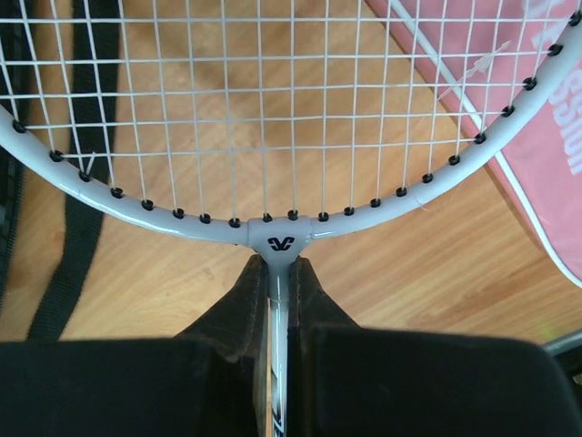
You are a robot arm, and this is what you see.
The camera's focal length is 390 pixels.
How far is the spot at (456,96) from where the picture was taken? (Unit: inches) 6.2 inches
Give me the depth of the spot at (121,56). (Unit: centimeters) 15.5 centimeters
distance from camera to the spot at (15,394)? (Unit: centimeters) 3.1 centimeters
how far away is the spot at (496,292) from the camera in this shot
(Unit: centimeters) 23.6 centimeters
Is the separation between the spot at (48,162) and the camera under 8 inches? yes
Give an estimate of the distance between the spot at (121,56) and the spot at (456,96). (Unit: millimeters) 136 millimeters
